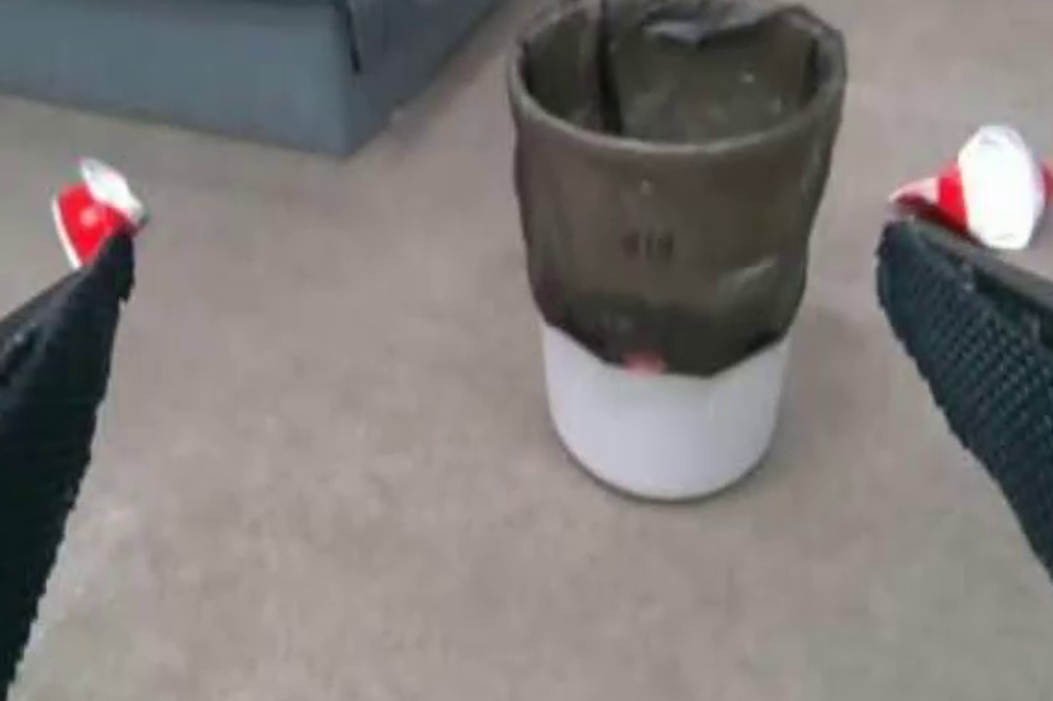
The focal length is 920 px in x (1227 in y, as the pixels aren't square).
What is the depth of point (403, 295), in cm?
100.2
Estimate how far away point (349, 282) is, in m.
1.03
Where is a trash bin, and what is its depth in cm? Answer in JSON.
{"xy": [675, 104], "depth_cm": 83.1}
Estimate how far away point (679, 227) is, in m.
0.65
